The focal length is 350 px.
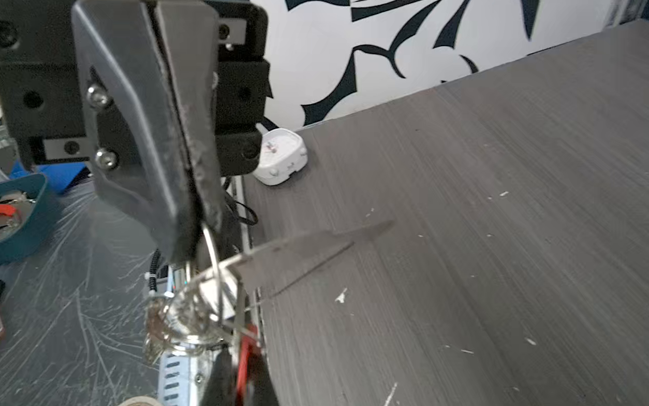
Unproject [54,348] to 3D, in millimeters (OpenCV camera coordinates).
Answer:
(-369, 190, 423)

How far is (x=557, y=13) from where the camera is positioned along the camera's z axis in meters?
0.733

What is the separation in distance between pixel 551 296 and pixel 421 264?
11.9cm

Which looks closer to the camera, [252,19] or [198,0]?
[198,0]

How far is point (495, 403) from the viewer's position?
37.3cm

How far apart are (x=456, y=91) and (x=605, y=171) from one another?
0.747 feet

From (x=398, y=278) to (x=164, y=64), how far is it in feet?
1.333

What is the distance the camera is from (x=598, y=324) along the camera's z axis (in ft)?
1.347

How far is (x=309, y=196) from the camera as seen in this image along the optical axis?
0.549 metres

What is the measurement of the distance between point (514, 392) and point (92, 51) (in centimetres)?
41.9

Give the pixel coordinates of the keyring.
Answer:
(185, 317)

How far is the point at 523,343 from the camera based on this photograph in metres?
0.403

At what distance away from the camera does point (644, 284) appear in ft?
1.417

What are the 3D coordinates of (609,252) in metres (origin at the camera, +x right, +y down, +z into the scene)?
(0.284, 0.044, 0.454)

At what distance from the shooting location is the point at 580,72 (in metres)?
0.645

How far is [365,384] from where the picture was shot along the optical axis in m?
0.386

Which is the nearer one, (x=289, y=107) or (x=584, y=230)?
(x=584, y=230)

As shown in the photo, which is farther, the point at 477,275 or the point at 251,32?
the point at 477,275
